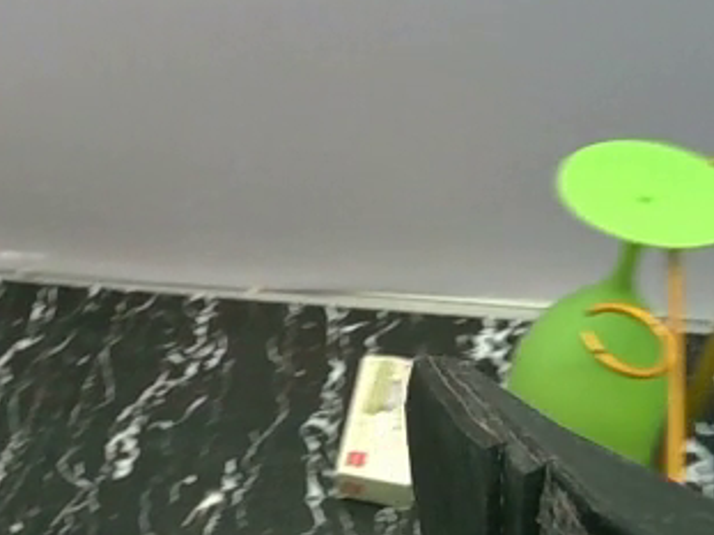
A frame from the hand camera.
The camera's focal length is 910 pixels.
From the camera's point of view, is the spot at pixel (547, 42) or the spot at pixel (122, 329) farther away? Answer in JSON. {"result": "spot at pixel (122, 329)"}
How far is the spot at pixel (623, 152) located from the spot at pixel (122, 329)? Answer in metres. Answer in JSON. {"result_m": 0.514}
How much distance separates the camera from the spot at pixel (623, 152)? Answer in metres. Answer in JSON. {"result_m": 0.418}
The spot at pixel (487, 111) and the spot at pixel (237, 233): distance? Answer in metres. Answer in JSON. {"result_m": 0.251}
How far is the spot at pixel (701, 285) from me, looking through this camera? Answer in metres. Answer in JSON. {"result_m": 0.805}
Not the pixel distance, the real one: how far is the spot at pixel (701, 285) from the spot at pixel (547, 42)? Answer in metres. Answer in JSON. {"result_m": 0.274}
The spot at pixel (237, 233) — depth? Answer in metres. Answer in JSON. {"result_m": 0.817}
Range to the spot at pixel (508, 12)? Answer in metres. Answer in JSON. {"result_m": 0.650}
